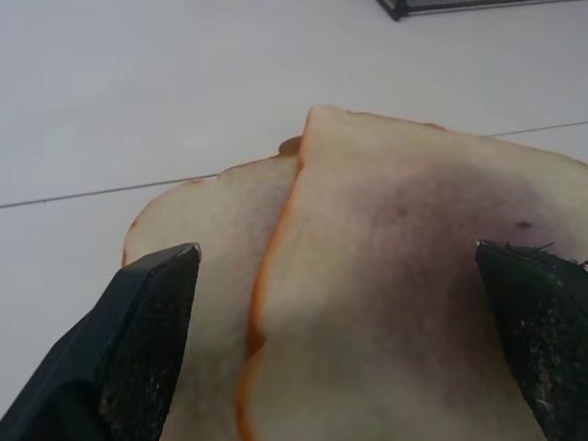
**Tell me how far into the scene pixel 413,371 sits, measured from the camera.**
0.090m.

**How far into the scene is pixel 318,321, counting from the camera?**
0.095m.

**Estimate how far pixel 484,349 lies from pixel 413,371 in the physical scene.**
0.019m.

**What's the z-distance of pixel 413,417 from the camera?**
0.085m.

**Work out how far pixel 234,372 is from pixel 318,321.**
0.023m.

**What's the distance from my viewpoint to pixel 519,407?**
0.087m.

